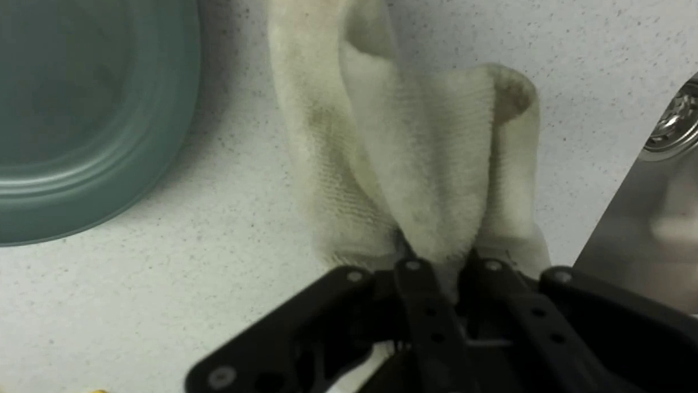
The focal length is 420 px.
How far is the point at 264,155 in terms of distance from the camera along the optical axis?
260 millimetres

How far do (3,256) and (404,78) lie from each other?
30.0cm

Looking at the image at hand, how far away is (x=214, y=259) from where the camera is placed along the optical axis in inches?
11.95

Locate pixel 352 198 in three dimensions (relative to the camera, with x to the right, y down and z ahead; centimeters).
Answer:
(0.1, 0.1, 14.9)

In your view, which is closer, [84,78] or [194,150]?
[84,78]

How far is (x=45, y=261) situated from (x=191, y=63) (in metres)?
0.19

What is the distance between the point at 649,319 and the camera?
100 millimetres

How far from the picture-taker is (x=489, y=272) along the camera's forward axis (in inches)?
4.86

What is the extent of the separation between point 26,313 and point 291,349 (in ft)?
1.04

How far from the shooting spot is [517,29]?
232 mm

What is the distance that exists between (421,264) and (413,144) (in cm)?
3.8

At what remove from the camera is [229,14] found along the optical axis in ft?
0.69

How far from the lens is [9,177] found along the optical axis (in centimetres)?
23.7

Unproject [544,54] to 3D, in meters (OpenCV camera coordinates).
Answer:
(0.114, -0.083, 0.243)

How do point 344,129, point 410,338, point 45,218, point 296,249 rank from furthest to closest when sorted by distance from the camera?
point 296,249
point 45,218
point 344,129
point 410,338

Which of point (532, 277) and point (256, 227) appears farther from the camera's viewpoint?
point (256, 227)

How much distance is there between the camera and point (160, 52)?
0.682 feet

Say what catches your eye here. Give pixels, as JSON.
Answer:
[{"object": "steel sink", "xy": [638, 249]}]
